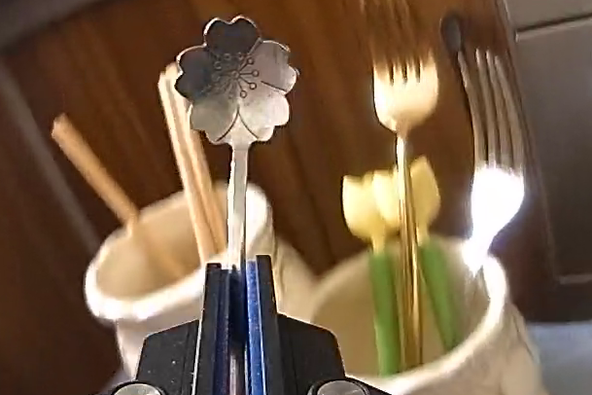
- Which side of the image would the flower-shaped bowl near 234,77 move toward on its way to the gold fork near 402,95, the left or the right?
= right
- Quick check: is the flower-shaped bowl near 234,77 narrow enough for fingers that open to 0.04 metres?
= yes
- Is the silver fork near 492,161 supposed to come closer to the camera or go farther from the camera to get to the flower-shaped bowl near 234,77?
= closer
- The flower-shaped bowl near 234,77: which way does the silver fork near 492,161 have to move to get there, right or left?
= left
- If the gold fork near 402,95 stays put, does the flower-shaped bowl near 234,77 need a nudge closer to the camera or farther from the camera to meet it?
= farther
